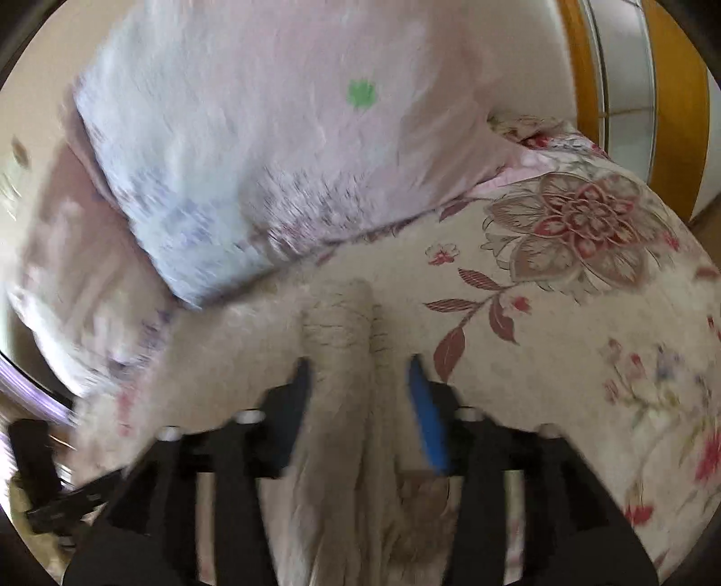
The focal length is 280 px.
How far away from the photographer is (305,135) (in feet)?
0.601

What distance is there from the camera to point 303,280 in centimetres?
27.4

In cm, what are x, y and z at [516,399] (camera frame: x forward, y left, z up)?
(13.0, -8.8, -5.9)

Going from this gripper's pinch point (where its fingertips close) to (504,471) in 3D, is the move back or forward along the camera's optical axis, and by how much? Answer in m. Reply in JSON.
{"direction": "back", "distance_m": 0.075}

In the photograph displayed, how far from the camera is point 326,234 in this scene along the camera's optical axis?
255 mm

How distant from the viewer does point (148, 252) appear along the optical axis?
0.880ft

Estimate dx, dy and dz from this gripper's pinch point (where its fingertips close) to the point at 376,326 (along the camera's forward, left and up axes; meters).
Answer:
(0.074, -0.012, 0.012)

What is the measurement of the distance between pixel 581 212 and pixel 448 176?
12.7 centimetres

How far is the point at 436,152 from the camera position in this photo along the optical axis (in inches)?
7.96

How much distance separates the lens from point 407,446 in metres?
0.140

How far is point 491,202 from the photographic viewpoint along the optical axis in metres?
0.228

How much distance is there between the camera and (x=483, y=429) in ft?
0.236

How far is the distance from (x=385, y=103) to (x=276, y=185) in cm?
11.1

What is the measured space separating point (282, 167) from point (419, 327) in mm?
162

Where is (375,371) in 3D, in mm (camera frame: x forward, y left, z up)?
(180, -11, -52)

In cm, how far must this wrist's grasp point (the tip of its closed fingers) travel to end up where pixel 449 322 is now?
7.9

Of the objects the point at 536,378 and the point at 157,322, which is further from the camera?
the point at 157,322

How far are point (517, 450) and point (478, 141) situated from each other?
0.257 m

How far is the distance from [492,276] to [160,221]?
315 millimetres

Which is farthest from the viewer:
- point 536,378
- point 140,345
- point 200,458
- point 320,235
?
point 140,345

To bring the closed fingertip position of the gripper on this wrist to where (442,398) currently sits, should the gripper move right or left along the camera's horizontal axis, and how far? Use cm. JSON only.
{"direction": "right", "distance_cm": 2.9}

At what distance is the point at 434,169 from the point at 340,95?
98 millimetres

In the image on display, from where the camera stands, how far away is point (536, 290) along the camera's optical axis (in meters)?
0.163

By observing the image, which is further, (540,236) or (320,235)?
(320,235)

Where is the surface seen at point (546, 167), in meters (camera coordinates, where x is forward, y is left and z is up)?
(0.221, -0.197, 0.132)

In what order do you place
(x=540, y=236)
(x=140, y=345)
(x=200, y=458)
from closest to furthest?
(x=200, y=458), (x=540, y=236), (x=140, y=345)

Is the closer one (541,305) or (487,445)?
(487,445)
